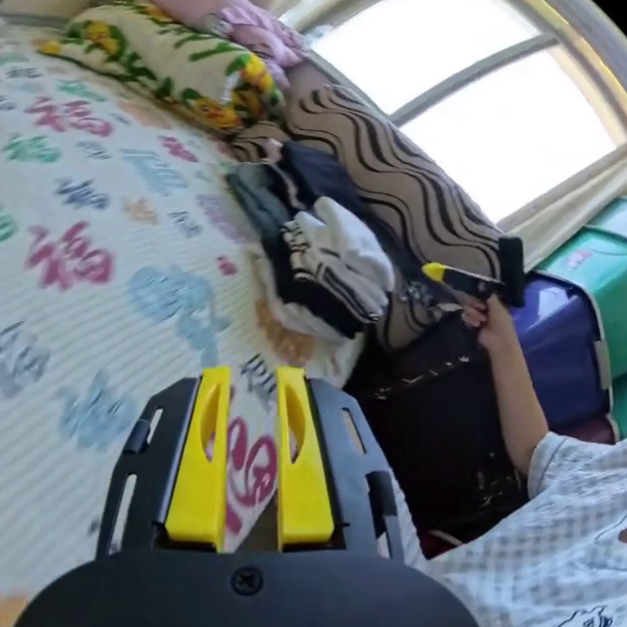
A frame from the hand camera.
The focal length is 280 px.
Q: Figure out the depth difference between the wavy-striped cushion at (409, 195) and the closer white short sleeve at (350, 248)
A: About 0.59 m further away.
Q: What's the camera depth reading for point (167, 300)?
A: I'd estimate 0.51 m.
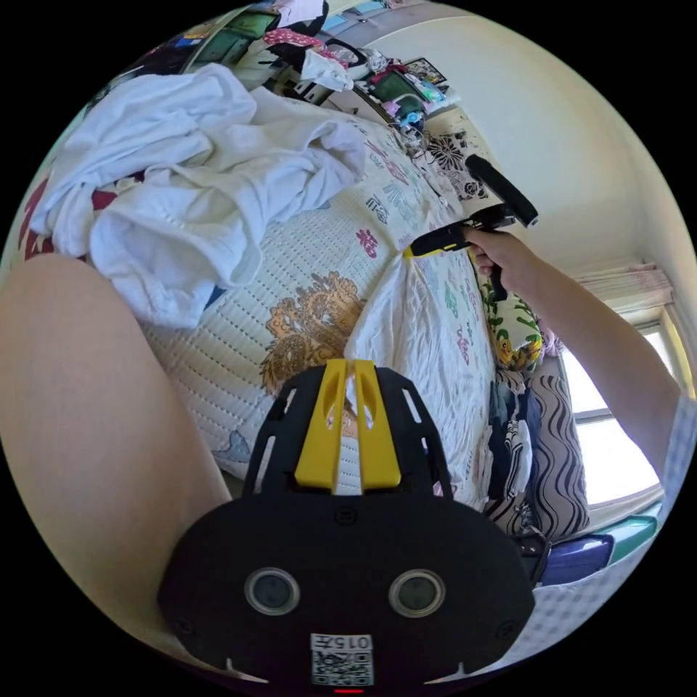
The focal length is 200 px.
Q: Figure out the depth difference between the thin white short-sleeve garment at (425, 341) and the closer point (231, 234)
A: About 0.36 m further away.
Q: What's the camera depth reading for the patterned quilted bedspread at (312, 276)?
A: I'd estimate 0.27 m.
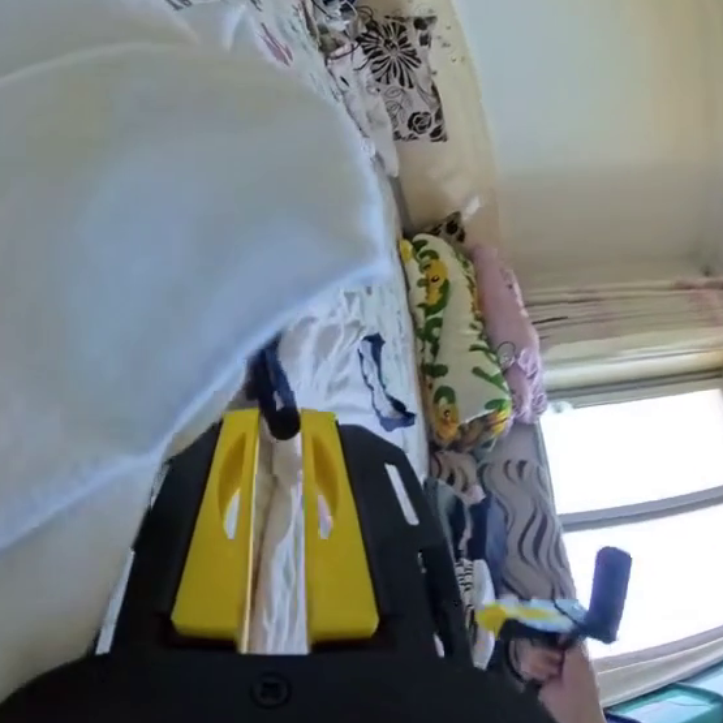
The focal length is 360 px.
Q: Figure out the depth difference between point (433, 377) and the closer point (470, 541)
A: About 0.65 m further away.
Q: What's the camera depth reading for point (549, 416)?
A: I'd estimate 2.87 m.
